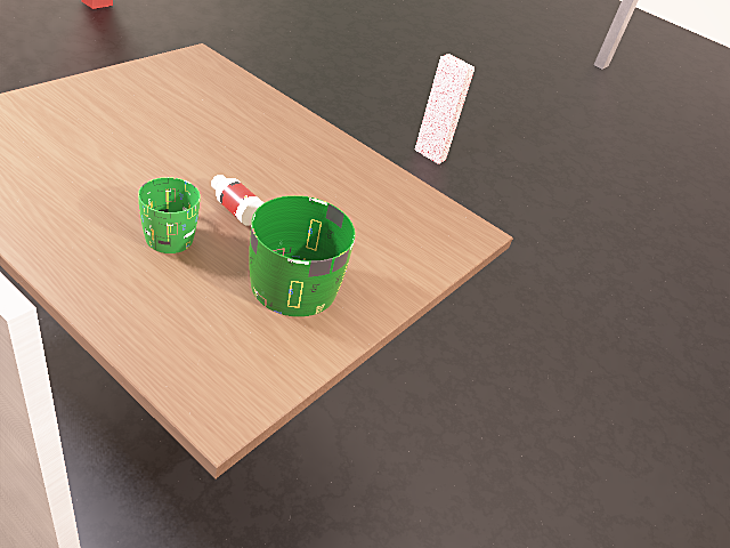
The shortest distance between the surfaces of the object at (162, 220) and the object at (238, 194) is 74 millimeters.
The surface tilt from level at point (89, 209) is 0°.
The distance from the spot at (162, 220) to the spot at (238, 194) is 173 millimeters.
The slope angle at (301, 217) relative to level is 88°.
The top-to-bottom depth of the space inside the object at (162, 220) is 91 millimeters.
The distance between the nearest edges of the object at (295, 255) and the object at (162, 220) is 105 millimeters.
